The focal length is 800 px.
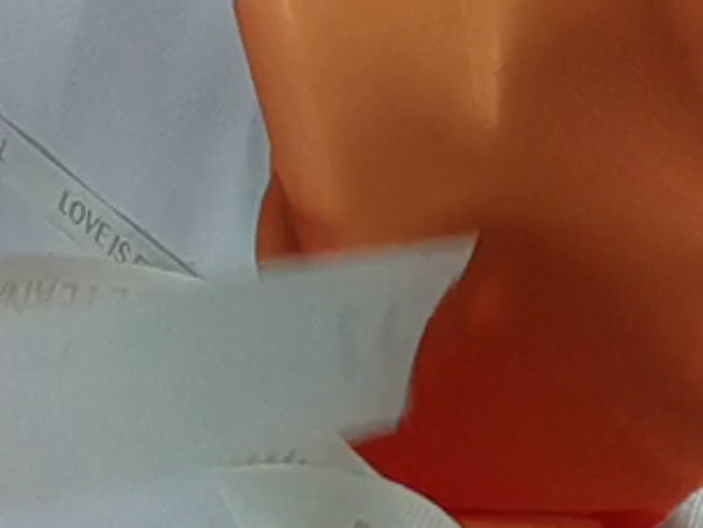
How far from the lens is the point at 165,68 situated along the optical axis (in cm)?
30.6

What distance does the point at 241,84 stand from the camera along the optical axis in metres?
0.287

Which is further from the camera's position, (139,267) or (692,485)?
(139,267)

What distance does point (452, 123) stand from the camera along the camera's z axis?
13.6 centimetres

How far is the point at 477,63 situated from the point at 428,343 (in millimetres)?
57

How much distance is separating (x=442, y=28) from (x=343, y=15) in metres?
0.018

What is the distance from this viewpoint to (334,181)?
0.150 m

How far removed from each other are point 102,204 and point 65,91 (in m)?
0.057

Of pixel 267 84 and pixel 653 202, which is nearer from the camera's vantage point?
pixel 653 202

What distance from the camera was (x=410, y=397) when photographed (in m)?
0.160

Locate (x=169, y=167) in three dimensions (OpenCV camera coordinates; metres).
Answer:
(-0.071, -0.037, 0.305)

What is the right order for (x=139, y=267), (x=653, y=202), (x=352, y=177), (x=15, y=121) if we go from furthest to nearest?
(x=15, y=121) → (x=139, y=267) → (x=352, y=177) → (x=653, y=202)

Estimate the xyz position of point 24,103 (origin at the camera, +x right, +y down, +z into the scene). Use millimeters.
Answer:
(-154, -75, 349)

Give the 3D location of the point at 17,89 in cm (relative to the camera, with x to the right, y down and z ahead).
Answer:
(-16.0, -8.2, 35.2)

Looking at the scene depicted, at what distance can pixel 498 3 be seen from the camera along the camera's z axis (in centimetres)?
12.5

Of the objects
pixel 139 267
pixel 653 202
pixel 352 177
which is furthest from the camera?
pixel 139 267

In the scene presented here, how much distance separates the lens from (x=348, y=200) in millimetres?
151

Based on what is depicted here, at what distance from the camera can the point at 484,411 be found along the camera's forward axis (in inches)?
6.10

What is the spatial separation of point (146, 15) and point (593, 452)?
0.827ft

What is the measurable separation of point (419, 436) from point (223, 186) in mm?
158

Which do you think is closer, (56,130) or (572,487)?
(572,487)

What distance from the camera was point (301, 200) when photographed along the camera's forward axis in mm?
155

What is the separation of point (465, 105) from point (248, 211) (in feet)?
0.537
